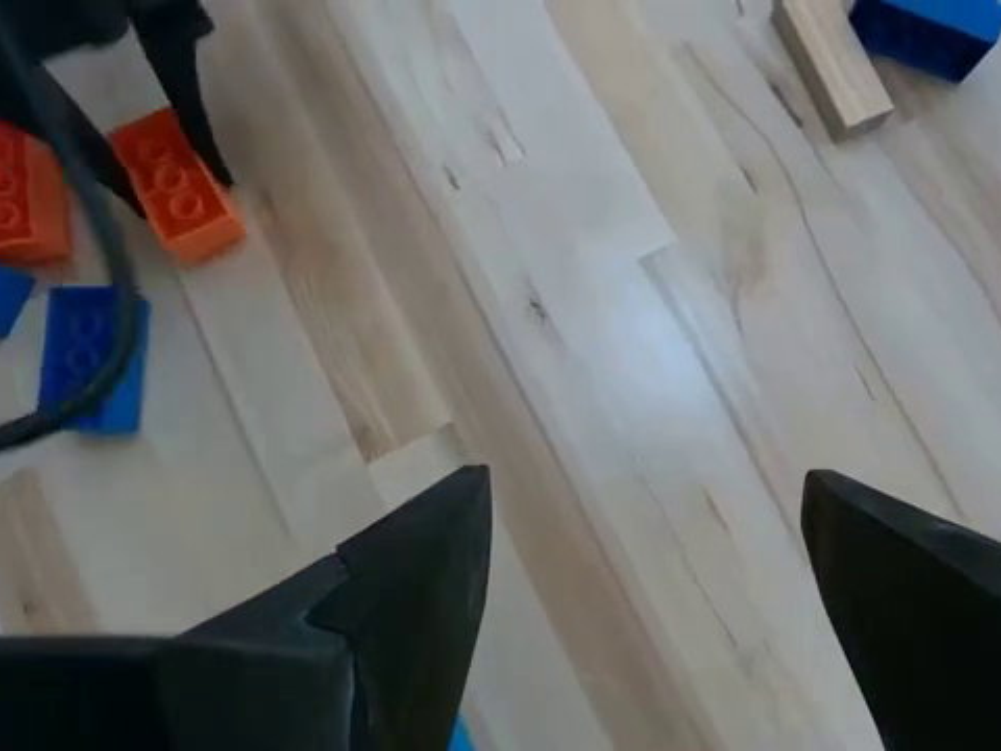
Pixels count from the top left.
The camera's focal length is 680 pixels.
> To close the gap between the long blue block at <939, 34> and the orange block at <184, 199> by moving only the orange block at <184, 199>, which way should the arm slide it in the image, right or left?
Right
> After a 90-degree counterclockwise rotation of the image, is the orange block at <184, 199> positioned above or below the long blue block at <939, 34>?
Below
